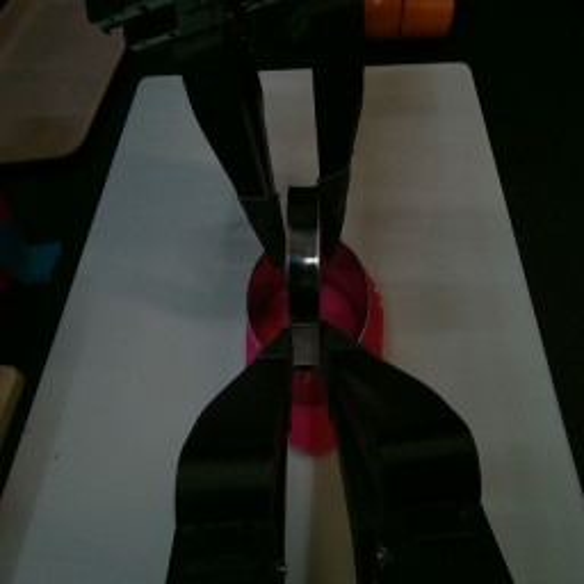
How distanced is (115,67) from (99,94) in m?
0.025

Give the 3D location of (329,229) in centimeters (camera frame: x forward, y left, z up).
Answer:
(16.0, -1.6, 2.3)

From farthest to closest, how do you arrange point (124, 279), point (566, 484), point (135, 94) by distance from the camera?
point (135, 94) → point (124, 279) → point (566, 484)

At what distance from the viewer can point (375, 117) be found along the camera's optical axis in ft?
0.810

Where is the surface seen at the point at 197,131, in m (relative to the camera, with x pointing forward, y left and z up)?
(0.249, 0.068, 0.087)

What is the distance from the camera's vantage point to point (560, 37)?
27.1cm

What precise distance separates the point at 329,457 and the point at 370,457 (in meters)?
0.090

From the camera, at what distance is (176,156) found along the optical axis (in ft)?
0.792

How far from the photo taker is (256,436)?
0.078 m

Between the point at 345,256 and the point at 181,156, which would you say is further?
the point at 181,156

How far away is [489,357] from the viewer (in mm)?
180

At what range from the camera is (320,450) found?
16.1 centimetres

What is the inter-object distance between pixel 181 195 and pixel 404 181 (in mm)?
143

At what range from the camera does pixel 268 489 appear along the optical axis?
0.229ft

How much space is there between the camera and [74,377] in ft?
0.610

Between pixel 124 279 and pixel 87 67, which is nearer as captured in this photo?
pixel 124 279

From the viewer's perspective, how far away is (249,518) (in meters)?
0.070

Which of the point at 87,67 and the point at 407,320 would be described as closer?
the point at 407,320

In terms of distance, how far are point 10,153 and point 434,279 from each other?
0.966 feet

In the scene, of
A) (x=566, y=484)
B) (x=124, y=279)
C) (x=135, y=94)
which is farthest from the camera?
(x=135, y=94)

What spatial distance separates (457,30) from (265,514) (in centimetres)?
31.5

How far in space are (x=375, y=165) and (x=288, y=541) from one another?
172 mm

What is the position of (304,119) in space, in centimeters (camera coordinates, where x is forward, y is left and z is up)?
(25.0, -0.7, 9.3)
